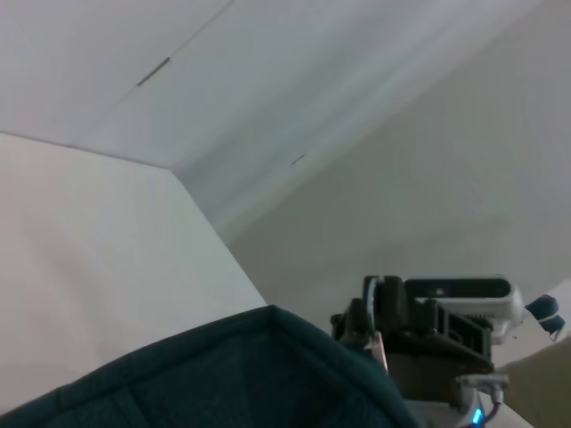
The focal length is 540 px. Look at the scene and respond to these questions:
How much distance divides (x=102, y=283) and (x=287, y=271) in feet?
3.713

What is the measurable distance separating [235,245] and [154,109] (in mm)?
1014

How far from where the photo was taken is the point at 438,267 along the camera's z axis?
156.1cm

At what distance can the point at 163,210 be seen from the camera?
2.257 ft

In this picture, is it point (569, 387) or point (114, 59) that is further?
point (569, 387)

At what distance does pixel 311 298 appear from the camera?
1.583m

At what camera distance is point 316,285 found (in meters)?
1.578

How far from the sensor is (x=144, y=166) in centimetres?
72.2

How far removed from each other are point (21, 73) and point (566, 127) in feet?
4.629

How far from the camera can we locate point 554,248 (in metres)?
1.507

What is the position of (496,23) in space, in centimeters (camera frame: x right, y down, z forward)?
(50.8, -45.3, 128.6)

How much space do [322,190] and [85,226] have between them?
108.6 cm

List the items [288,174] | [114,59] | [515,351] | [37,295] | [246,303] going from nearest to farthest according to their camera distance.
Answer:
1. [37,295]
2. [114,59]
3. [246,303]
4. [288,174]
5. [515,351]

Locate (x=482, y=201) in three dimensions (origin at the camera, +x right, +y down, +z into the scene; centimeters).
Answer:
(56.2, -4.3, 152.0)

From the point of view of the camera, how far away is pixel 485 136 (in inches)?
58.79

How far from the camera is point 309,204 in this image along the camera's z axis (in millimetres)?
1545

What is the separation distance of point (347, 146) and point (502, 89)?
439 mm

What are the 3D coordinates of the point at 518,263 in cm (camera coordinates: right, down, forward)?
(66.7, 13.2, 153.0)

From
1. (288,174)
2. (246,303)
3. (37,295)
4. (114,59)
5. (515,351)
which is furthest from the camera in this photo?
(515,351)

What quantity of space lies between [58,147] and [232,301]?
276mm

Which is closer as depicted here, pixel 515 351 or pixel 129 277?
pixel 129 277

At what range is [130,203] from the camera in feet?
2.024

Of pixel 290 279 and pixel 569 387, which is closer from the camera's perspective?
pixel 569 387
